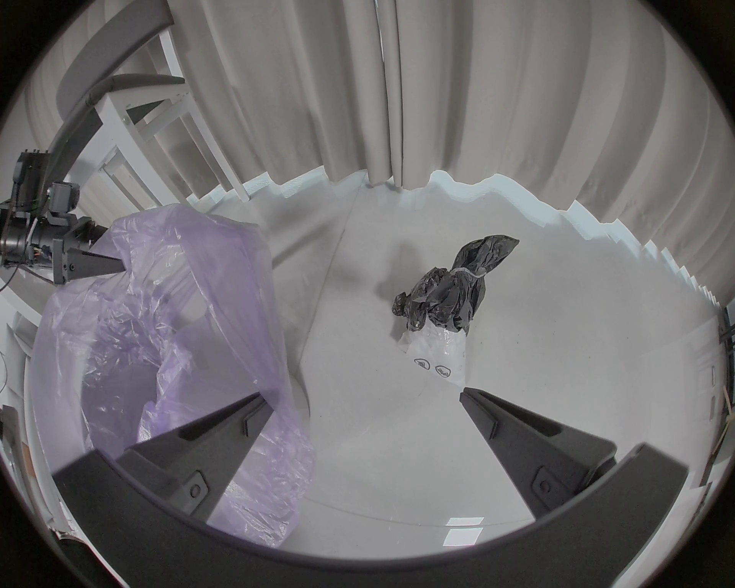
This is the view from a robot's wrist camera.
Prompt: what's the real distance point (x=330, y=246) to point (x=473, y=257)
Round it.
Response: 32 cm

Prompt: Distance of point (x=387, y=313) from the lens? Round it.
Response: 33 cm

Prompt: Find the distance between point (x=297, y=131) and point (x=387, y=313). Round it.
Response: 55 cm

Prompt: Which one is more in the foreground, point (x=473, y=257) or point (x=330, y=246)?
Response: point (x=473, y=257)

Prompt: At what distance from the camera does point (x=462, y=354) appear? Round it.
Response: 24 cm

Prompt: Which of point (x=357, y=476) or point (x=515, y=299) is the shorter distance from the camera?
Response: point (x=357, y=476)

